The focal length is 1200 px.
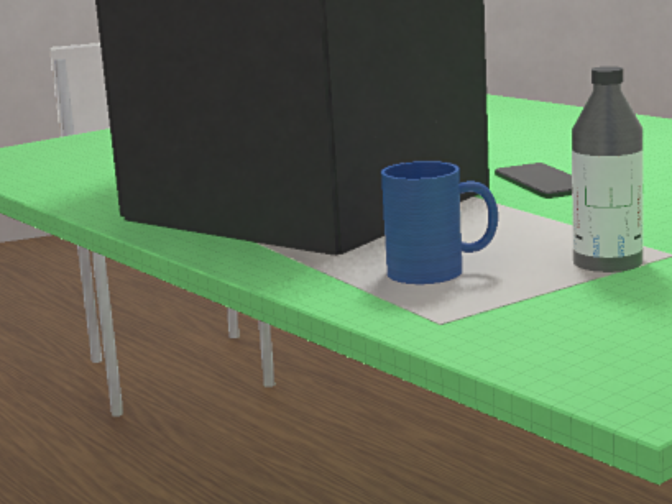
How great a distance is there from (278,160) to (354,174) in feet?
0.269

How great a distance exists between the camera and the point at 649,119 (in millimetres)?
1849

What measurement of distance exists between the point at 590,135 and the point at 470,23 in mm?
335

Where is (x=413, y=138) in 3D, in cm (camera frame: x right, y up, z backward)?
(8.6, 12.7, -133.3)

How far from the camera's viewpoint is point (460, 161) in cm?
141.8

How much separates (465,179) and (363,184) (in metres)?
0.206

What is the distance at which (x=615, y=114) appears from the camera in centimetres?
111.0

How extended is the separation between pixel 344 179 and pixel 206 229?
202mm

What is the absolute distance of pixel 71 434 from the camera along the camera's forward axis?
112.80 inches

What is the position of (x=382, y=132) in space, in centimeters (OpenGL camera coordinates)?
(4.9, 12.9, -128.4)

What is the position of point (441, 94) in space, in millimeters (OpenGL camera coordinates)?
(120, 181, -1366)

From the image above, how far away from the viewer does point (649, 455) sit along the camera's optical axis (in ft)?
2.628

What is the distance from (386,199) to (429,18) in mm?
284

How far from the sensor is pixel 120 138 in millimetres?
1411

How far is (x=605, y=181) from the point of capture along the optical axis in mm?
1119

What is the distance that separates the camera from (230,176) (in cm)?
131.7

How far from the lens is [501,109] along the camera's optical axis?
2003 mm

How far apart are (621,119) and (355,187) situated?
0.295 metres
